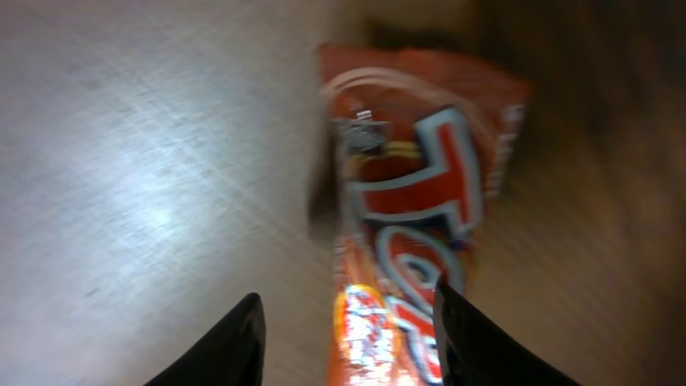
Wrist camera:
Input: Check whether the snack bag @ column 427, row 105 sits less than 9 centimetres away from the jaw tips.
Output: Yes.
